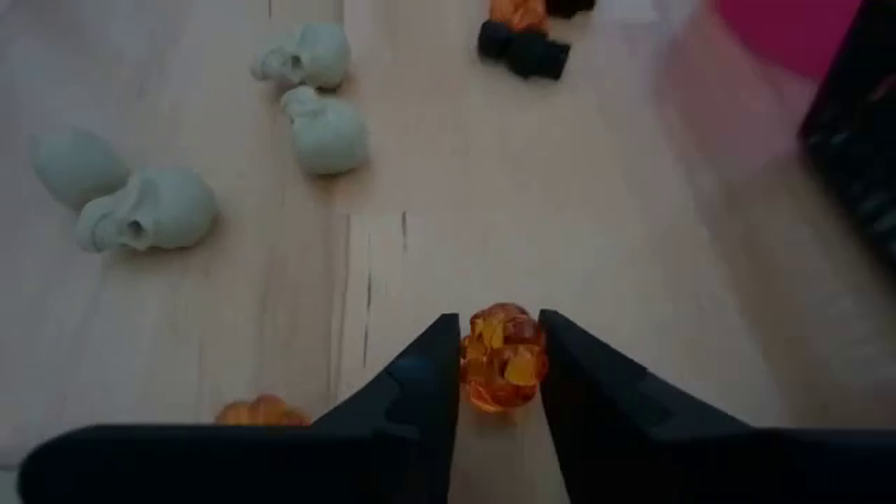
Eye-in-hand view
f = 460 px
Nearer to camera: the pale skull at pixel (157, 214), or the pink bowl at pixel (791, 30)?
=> pale skull
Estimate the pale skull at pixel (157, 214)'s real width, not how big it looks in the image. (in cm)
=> 2.1
